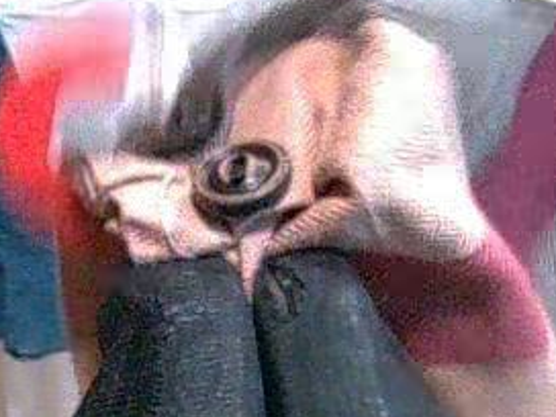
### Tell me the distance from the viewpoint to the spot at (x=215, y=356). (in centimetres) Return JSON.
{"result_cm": 7}

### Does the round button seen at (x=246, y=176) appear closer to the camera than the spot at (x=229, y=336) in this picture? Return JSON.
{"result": false}

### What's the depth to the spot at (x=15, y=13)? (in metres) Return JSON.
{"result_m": 0.73}

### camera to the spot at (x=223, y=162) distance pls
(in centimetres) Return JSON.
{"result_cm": 9}

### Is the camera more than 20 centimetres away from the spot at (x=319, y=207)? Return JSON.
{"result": false}

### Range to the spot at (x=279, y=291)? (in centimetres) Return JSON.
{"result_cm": 8}

